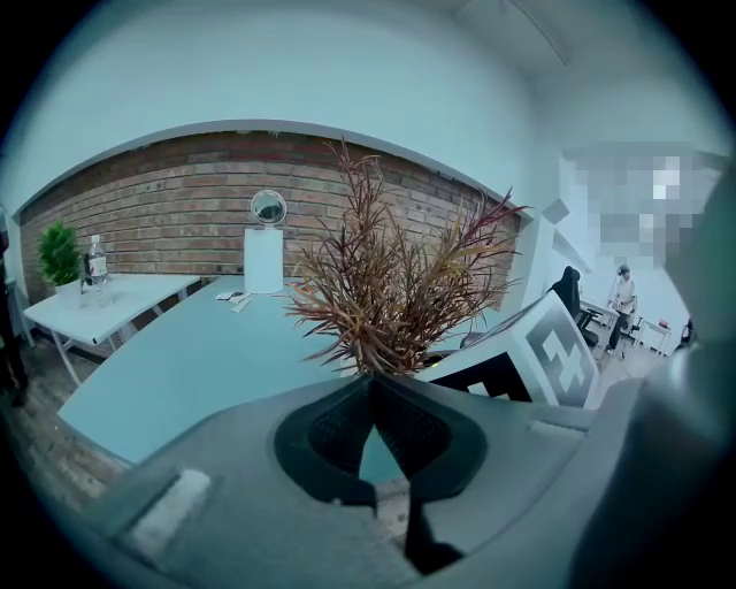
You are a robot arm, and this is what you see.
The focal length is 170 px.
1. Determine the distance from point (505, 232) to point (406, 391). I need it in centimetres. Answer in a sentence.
The estimated distance from point (406, 391) to point (505, 232) is 154.8 centimetres.
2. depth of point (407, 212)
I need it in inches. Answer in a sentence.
The distance between the lens and point (407, 212) is 33.5 inches.
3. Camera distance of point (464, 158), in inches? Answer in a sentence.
Point (464, 158) appears at a camera distance of 28.6 inches.
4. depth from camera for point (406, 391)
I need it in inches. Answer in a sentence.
The camera sees point (406, 391) at a depth of 3.1 inches.
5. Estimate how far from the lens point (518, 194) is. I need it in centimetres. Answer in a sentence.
The distance between the lens and point (518, 194) is 92.6 centimetres.
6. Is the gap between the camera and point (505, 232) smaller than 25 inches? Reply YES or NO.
NO.
